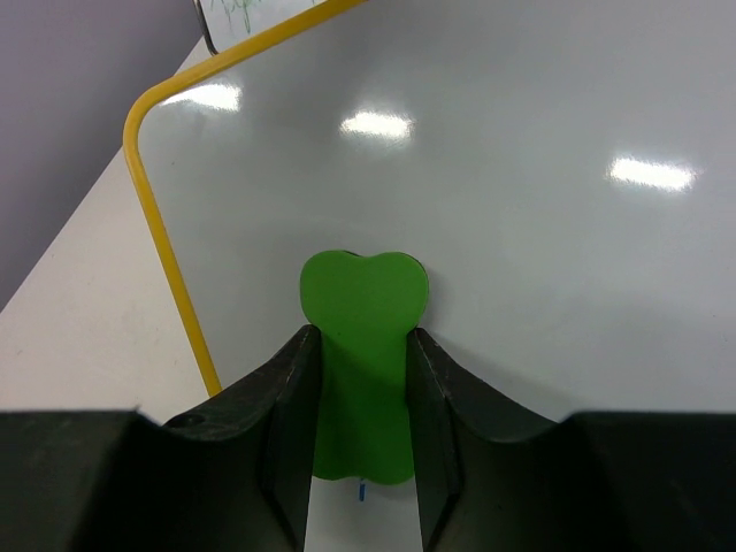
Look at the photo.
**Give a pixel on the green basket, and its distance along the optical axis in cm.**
can't see any green basket

**Between the point at (36, 230) and the point at (369, 350), how far is it?**
44.4 cm

**If I'm looking through this camera, how far away is the green eraser @ (365, 301)?**
14.2 cm

